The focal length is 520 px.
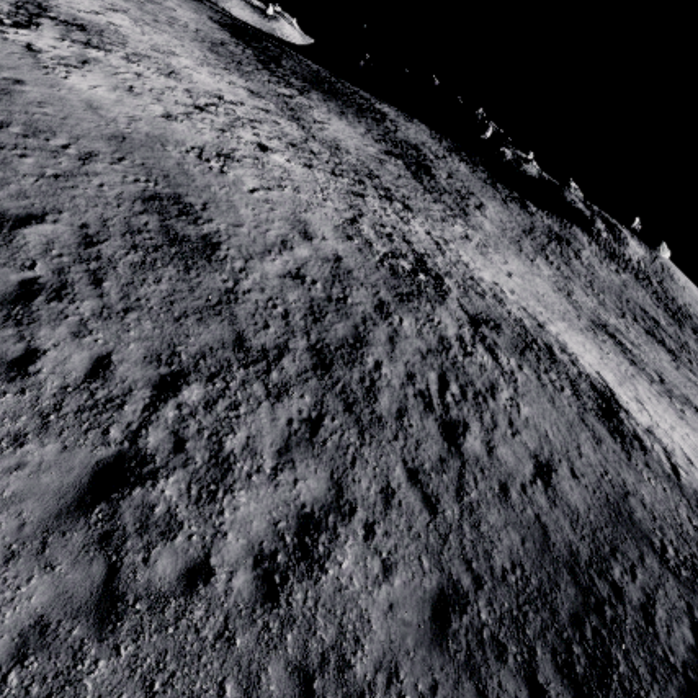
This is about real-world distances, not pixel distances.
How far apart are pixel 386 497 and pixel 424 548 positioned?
1.18 metres

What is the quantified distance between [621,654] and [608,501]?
5.10m

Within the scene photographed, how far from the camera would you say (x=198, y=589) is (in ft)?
23.8

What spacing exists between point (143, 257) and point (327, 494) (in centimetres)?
689

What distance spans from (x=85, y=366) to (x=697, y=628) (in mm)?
14107

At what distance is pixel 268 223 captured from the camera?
17.2 meters

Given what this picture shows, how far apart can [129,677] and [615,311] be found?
188 feet

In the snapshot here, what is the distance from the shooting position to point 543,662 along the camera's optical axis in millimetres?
8989

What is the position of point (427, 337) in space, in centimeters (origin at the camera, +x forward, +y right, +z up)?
(1686, 258, 38)

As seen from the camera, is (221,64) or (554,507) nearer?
(554,507)

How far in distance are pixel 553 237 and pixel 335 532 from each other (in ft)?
212

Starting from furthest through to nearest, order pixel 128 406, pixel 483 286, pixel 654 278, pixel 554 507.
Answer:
pixel 654 278, pixel 483 286, pixel 554 507, pixel 128 406

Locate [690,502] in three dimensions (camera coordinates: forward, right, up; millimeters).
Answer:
(17331, 11629, -5199)

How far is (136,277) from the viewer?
37.7 feet

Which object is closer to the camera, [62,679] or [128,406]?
[62,679]

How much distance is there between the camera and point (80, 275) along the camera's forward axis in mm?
10637

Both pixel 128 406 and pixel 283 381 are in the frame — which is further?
pixel 283 381

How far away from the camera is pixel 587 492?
14152 mm

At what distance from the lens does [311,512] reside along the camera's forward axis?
9126 millimetres

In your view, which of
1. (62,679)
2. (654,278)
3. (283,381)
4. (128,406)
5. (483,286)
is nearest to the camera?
(62,679)

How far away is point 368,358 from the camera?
13.9 metres

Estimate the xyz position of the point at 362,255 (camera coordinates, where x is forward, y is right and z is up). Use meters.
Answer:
(19.54, 0.54, 3.49)

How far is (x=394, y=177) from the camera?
147 ft
